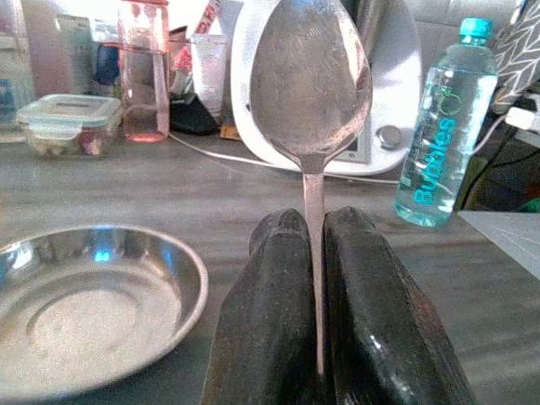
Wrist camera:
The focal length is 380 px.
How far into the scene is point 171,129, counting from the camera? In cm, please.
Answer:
66.3 centimetres, roughly.
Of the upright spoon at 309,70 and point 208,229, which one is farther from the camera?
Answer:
I think point 208,229.
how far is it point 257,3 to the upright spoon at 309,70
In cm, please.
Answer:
They're about 53.4 centimetres apart.
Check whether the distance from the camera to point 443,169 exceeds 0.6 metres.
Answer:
No
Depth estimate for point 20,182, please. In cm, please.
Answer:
It's 43.2 centimetres away.
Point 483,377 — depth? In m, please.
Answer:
That's 0.250 metres.
